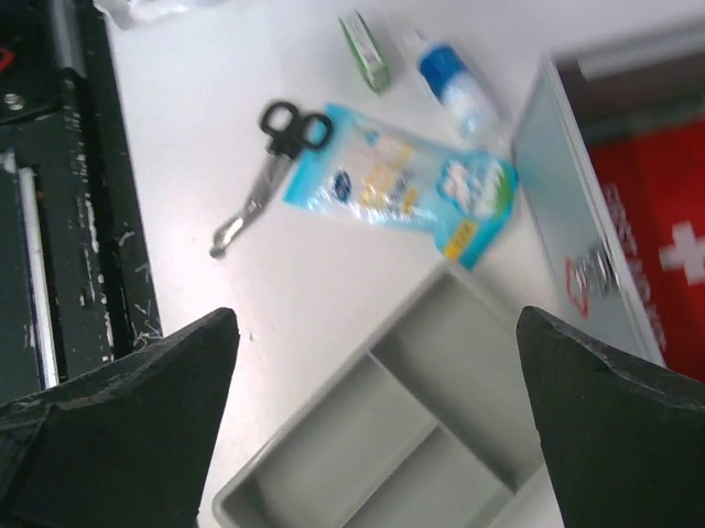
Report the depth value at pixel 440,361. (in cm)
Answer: 34.3
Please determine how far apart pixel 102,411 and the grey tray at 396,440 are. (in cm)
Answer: 28.6
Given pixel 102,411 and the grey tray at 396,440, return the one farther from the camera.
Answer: grey tray at 396,440
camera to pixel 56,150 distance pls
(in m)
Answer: 0.430
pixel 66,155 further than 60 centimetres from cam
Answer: No
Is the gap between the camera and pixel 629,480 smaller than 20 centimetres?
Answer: Yes
